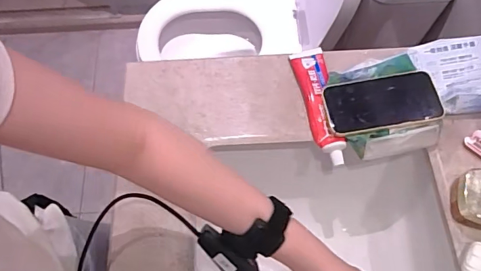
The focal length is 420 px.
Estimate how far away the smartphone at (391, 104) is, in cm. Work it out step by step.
Edge pixels: (325, 112), (437, 93)
True span parallel to the image plane: about 15.1 cm
Span in the image = sqrt((437 - 325)^2 + (112 - 93)^2) = 114 px
Depth = focal length * true span / span in the image = 420 * 15.1 / 114 = 55.6 cm
